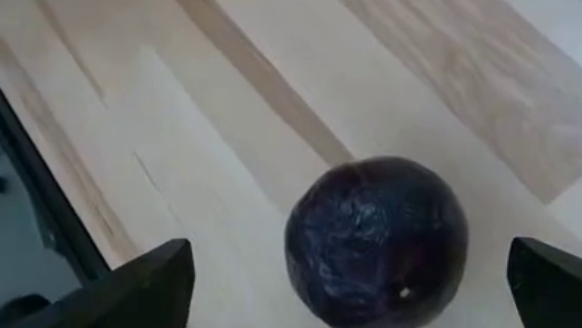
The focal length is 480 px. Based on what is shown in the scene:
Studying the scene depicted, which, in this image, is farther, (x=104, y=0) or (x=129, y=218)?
(x=104, y=0)

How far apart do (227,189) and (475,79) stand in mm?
126

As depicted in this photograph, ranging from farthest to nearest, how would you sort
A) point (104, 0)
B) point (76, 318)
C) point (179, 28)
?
point (104, 0)
point (179, 28)
point (76, 318)

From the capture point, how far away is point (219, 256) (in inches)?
9.36

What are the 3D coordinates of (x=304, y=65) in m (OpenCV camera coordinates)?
(0.006, -0.047, 0.229)

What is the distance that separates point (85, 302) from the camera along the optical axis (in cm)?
7.4

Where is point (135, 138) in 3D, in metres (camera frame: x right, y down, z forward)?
(-0.085, -0.014, 0.266)

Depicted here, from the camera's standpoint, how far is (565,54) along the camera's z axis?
183mm

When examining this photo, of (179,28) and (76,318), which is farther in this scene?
(179,28)

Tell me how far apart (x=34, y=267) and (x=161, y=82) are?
4.899 feet

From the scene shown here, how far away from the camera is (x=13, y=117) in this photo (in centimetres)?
30.7

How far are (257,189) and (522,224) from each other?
119mm

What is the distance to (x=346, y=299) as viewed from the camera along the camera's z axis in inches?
6.09

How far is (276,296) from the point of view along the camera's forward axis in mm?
223

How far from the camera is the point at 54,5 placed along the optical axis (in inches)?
11.88

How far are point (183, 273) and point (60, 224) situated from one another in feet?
0.709

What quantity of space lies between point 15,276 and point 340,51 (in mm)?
1657

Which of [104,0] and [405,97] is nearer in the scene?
[405,97]

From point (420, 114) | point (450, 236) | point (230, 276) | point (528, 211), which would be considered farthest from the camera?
point (230, 276)

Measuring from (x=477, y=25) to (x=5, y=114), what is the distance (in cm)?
28.5

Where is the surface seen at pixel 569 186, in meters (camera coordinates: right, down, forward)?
(0.107, 0.009, 0.178)

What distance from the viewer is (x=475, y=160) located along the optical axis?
193 mm

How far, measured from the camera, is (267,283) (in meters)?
0.225
